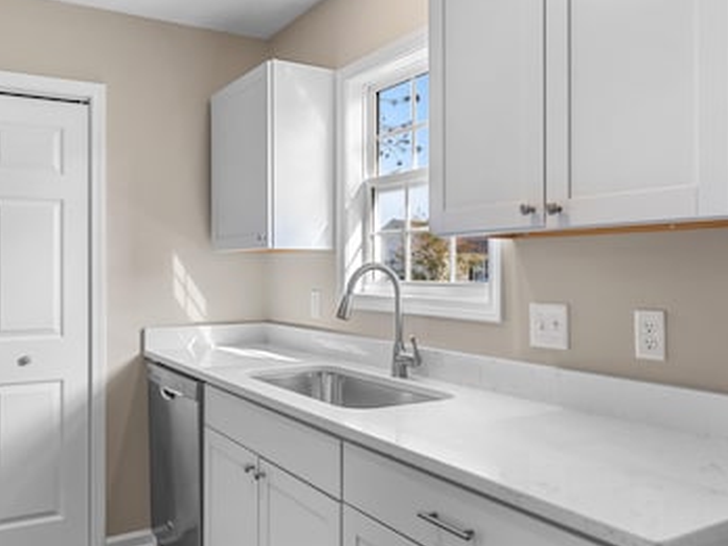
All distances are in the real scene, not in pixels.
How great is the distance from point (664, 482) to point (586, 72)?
82 centimetres

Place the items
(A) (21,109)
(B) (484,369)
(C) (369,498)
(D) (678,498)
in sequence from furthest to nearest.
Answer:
1. (A) (21,109)
2. (B) (484,369)
3. (C) (369,498)
4. (D) (678,498)

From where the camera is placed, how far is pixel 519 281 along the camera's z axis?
2094mm

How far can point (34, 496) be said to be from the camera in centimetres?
280

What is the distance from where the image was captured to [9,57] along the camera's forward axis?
275cm

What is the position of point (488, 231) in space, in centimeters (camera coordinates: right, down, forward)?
(30, -10, 174)

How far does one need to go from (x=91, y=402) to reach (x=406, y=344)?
147cm

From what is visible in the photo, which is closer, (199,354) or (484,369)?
(484,369)

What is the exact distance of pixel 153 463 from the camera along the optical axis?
2.92 meters

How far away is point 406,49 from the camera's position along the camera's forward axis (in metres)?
2.44

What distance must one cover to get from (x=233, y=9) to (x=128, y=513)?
2337 millimetres

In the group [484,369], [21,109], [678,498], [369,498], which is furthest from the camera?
[21,109]

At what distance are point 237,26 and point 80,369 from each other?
1.78 m

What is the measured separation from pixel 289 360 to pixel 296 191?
0.69 m

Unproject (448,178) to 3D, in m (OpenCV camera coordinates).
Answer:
(0.22, -0.25, 1.84)

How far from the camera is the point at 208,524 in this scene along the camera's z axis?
2.42 m

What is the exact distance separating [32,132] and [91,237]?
50 centimetres

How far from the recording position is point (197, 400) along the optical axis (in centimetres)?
246

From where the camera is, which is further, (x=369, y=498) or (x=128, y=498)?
(x=128, y=498)

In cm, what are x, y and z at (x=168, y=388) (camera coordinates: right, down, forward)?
(-80, 47, 275)

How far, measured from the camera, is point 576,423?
1.72m

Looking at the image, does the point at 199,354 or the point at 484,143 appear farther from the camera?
the point at 199,354

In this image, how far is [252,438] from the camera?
209 centimetres
